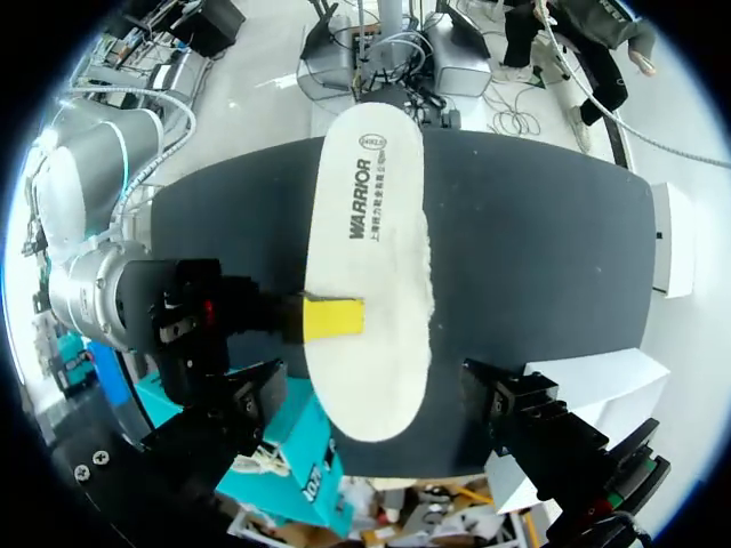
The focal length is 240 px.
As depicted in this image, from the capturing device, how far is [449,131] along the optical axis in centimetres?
29.1

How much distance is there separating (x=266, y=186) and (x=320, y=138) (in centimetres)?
11.2

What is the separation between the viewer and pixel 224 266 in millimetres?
369

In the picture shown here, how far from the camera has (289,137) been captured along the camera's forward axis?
1025 millimetres

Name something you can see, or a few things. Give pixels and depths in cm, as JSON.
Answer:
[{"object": "insole", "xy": [372, 285], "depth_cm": 14.9}]

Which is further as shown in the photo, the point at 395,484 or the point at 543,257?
the point at 395,484

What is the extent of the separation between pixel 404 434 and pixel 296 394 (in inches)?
8.55

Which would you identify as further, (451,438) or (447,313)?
(451,438)

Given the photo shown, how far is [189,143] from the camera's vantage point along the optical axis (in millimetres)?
1090

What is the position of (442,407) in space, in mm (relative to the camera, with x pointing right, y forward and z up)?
(123, 367, -220)

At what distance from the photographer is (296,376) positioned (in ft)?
1.27

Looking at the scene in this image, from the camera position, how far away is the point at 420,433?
0.38 m

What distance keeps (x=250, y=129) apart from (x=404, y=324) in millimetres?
1431

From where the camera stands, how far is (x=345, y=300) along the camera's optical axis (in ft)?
0.46

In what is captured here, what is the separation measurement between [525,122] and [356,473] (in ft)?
5.23

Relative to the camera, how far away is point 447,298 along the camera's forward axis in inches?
13.13

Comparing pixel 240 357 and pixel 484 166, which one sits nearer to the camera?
pixel 484 166

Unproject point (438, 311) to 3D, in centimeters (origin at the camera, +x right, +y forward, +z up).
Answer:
(9.5, 33.8, -4.4)
